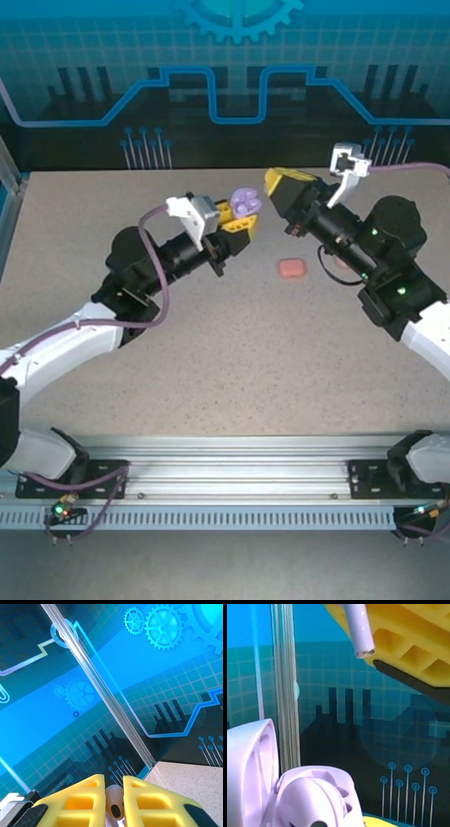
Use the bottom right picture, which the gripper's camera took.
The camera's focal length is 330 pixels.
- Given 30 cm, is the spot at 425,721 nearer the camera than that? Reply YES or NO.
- NO
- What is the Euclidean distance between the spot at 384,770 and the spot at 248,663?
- Straight line: 39.0 cm.
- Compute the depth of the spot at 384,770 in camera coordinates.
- 75.2 cm from the camera.
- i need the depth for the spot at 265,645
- That's 75.4 cm.
